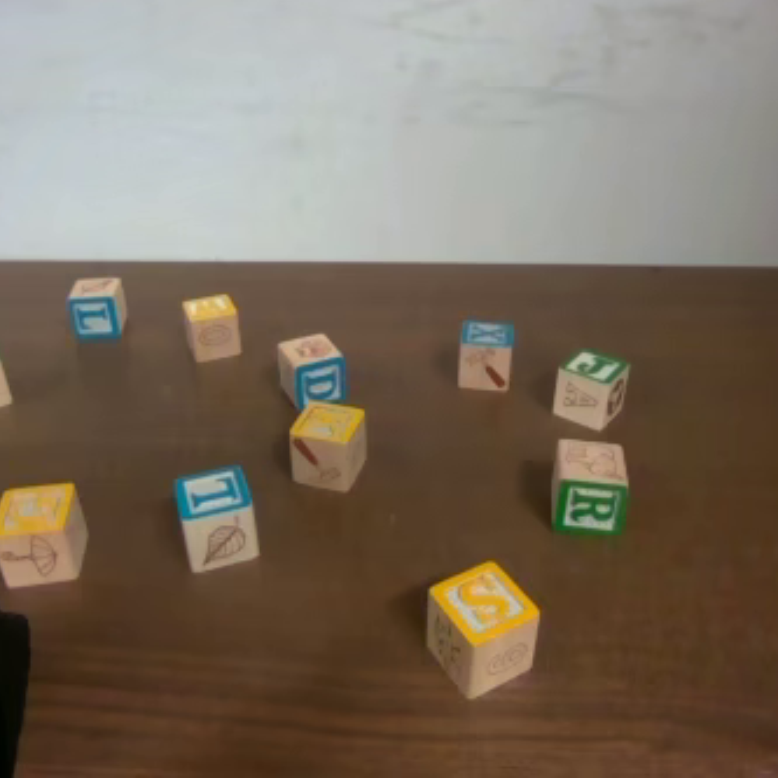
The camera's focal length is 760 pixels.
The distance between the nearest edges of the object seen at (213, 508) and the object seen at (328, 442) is 38 millimetres.
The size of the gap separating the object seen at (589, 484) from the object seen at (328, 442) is 92 millimetres.
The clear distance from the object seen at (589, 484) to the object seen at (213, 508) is 131 millimetres.
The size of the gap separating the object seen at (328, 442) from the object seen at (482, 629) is 98 millimetres.
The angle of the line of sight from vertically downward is 58°.
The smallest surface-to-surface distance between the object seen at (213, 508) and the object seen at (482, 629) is 88 millimetres.
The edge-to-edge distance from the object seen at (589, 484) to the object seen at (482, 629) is 68 millimetres.
